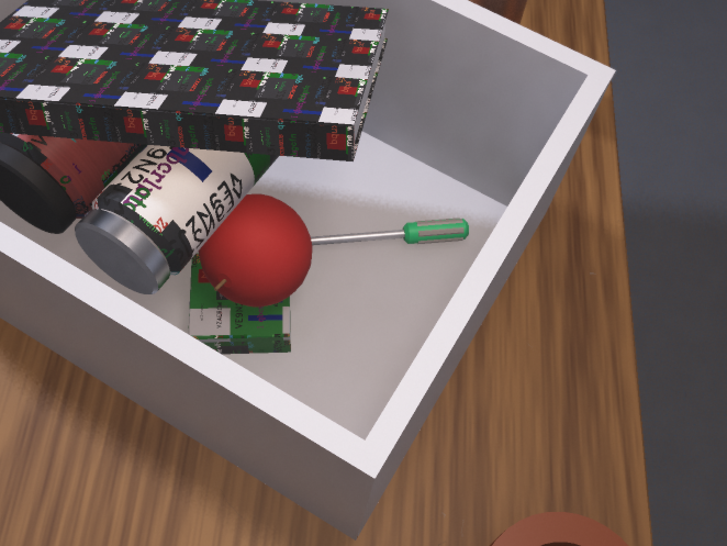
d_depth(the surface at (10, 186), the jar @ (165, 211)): 73 millimeters
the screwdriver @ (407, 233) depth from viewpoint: 624 millimeters
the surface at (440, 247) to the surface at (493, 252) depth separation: 192 millimeters
